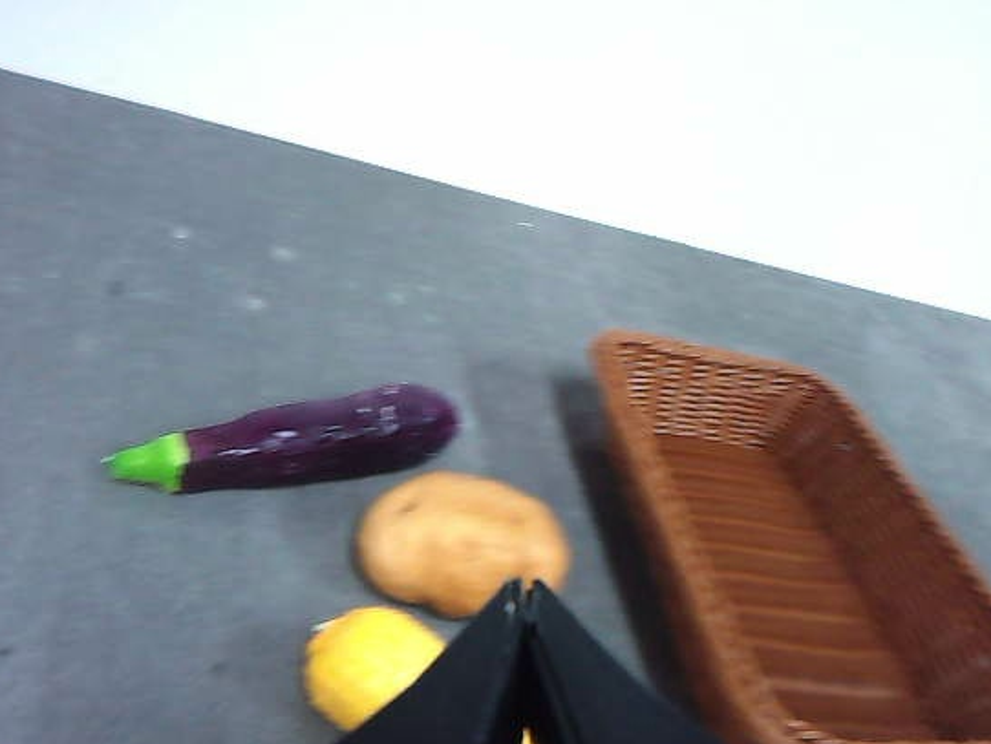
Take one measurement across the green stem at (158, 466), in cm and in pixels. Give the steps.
True span ≈ 3.3 cm
Endpoints: (121, 480), (189, 456)
Apparent span = √((189 - 121)² + (480 - 456)²) = 72 px
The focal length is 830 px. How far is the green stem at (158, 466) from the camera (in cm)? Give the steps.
Depth = focal length · true span / apparent span = 830 · 3.3 / 72 = 38.0 cm
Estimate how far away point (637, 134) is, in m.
0.792
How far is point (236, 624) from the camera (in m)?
0.337
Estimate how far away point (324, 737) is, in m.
0.313
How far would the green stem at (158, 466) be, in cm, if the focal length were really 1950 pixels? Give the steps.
Depth = focal length · true span / apparent span = 1950 · 3.3 / 72 = 89.4 cm
